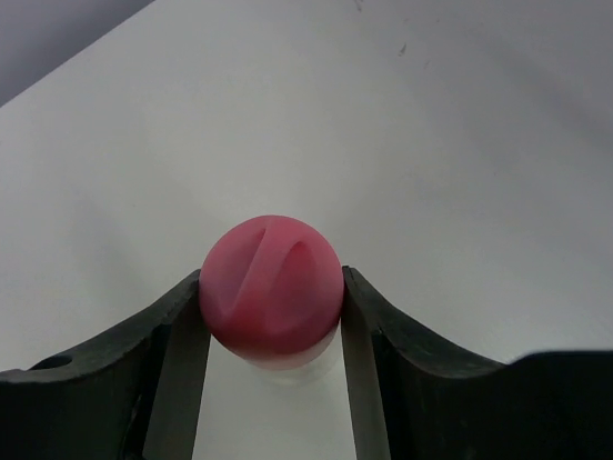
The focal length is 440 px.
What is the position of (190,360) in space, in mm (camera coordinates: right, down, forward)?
(-30, 33, 111)

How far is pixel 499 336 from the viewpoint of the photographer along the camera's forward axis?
0.219 metres

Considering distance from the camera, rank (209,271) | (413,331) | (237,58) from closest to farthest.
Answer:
1. (413,331)
2. (209,271)
3. (237,58)

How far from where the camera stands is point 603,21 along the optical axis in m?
0.269

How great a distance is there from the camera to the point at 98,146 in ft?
1.002

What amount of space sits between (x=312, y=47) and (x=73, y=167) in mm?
188

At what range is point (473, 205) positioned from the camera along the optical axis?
243mm

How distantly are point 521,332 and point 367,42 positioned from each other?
7.99 inches

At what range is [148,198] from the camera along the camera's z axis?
0.282 metres

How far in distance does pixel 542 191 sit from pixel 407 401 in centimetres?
21.5

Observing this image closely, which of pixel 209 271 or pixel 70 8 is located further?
pixel 70 8

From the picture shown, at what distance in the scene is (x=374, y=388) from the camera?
85 millimetres

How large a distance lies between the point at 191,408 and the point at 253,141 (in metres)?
0.200

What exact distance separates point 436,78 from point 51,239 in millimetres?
271

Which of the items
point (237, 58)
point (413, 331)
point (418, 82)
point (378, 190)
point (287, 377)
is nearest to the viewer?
point (413, 331)

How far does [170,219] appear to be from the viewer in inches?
10.79

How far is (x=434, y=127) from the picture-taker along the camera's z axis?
0.264m

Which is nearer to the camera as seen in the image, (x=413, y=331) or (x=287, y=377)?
(x=413, y=331)

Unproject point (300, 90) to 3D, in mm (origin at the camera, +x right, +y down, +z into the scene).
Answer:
(-4, -93, 291)

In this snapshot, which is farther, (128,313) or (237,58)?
(237,58)

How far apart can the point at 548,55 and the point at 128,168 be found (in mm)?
278

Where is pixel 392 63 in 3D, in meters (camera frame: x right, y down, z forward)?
(0.056, -0.108, 0.285)

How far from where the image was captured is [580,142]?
0.804 ft
